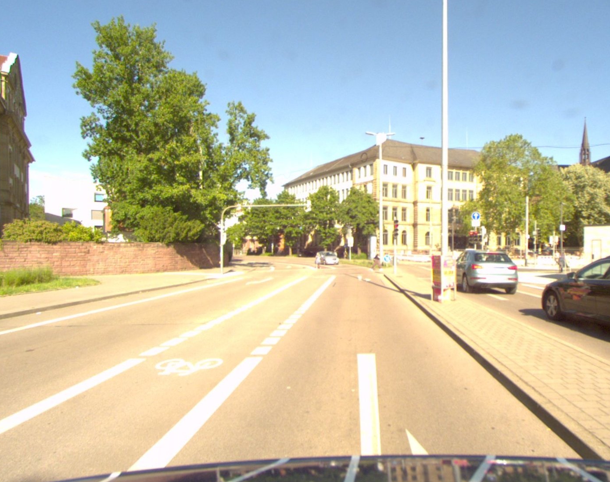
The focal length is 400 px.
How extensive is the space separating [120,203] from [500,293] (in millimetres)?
49611

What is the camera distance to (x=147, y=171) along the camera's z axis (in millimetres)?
33350

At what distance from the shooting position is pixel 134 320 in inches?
439

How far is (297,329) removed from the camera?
8.83 m

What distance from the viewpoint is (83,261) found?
2758cm

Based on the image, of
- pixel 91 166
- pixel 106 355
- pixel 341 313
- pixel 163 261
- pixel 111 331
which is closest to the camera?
pixel 106 355

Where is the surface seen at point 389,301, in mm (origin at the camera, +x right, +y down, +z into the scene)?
(2929, 2017, 13031)

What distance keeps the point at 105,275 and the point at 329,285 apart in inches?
667

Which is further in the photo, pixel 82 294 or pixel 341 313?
pixel 82 294

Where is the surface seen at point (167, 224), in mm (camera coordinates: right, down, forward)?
(-10167, -1246, 32629)

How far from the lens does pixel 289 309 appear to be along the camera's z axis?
1199 centimetres

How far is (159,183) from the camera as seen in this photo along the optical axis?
34524 mm

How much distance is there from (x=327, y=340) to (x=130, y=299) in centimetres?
1155

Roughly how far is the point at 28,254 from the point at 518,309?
86.5 feet

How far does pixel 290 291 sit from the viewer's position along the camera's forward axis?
56.6 ft

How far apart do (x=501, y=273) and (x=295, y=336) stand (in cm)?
844

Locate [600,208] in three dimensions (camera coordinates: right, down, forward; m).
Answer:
(47.71, -5.21, 58.38)

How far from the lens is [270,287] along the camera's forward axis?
1969 centimetres

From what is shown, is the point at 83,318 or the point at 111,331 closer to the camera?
the point at 111,331

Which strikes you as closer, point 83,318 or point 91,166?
point 83,318

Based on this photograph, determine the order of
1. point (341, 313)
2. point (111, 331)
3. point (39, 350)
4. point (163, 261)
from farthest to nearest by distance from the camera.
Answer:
point (163, 261)
point (341, 313)
point (111, 331)
point (39, 350)

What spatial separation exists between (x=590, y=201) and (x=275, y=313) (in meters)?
68.1

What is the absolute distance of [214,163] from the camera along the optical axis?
3875 centimetres
